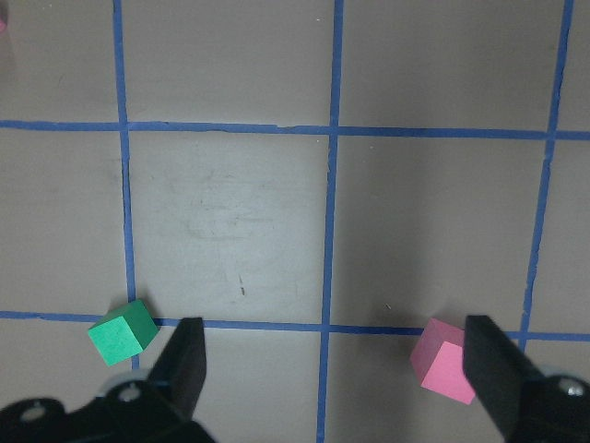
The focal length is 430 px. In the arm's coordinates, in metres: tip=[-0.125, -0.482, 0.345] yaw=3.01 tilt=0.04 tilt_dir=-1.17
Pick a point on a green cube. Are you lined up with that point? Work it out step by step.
Green cube: pixel (122, 331)
Spot straight below the gripper: (325, 202)
Error right in the image ≈ -0.233 m
Error up in the image ≈ -0.139 m
Image right, in the arm's axes = (cos(yaw), sin(yaw)) = (cos(3.01), sin(3.01)) = (-0.991, 0.131)
Image up, in the arm's axes = (-sin(yaw), cos(yaw)) = (-0.131, -0.991)
Move = error right × image right + error up × image up = -0.233 × (-0.991, 0.131) + (-0.139) × (-0.131, -0.991) = (0.249, 0.107) m
Goal = tip + move = (-0.125, -0.482) + (0.249, 0.107) = (0.124, -0.375) m
Distance to move = √(0.249² + 0.107²) = 0.271 m
Lined up (within 0.02 m)? 0.271 ≥ 0.02, so no
